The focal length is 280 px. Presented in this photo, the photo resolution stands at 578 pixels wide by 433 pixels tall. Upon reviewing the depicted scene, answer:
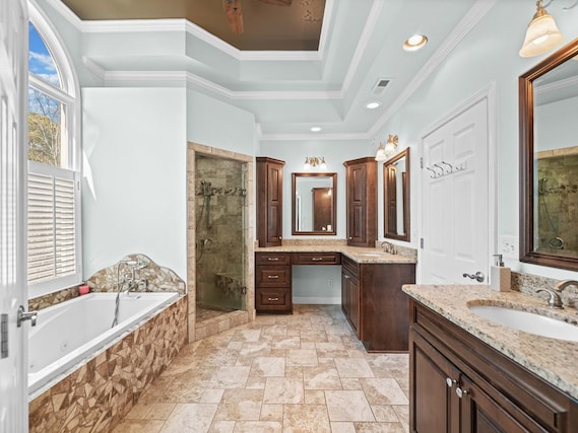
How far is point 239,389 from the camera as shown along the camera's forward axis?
2.11 metres

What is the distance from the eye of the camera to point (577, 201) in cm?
116

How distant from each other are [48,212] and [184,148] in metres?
1.29

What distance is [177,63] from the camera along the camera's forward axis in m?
2.85

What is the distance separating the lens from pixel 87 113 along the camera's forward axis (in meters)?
2.80

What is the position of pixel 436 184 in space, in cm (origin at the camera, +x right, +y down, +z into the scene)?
(125, -28, 235)

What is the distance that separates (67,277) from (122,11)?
100 inches

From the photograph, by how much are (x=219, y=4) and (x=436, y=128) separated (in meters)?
2.16

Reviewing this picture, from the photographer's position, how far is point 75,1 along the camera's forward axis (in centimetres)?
252

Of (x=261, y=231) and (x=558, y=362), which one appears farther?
(x=261, y=231)

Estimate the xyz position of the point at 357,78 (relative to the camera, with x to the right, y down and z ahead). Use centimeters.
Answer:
(68, -137, 275)

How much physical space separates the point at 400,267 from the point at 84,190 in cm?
325

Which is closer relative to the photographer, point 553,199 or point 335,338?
point 553,199

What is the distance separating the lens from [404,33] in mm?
1993

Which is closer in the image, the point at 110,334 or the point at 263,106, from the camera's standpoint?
the point at 110,334

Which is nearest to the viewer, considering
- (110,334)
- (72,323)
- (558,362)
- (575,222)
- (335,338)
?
(558,362)

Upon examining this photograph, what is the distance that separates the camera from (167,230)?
2.88m

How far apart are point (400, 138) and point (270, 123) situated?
1.75m

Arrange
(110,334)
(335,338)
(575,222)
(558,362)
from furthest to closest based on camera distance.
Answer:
(335,338), (110,334), (575,222), (558,362)

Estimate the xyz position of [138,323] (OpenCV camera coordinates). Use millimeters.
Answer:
(-1139, 816, 2123)

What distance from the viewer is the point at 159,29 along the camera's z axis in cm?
272

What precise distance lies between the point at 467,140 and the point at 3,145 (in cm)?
236

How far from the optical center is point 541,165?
1.33m
